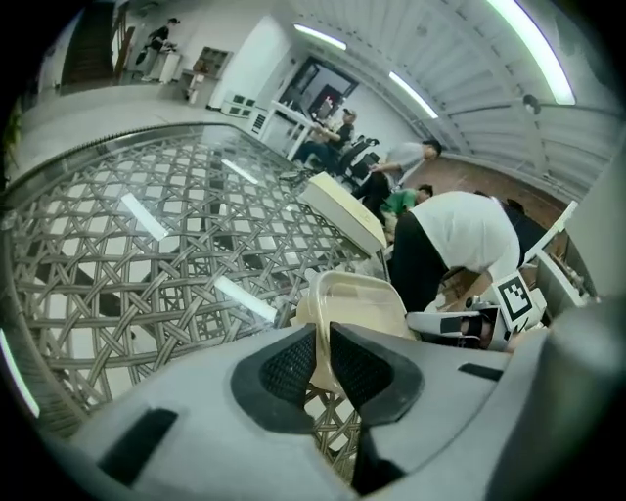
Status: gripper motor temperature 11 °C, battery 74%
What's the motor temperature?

11 °C

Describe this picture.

A fisheye view shows a gripper holding a cream plastic container by its rim over a glass-topped surface with a woven pattern, with several people in the room behind.

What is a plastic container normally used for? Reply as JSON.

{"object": "plastic container", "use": "holding or storing things"}

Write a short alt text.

Gripper with black fingertips at a woven-patterned table in a busy room.

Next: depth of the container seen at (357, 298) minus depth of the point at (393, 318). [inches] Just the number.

-1.1

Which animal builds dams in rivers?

Beavers build dams in rivers and streams.

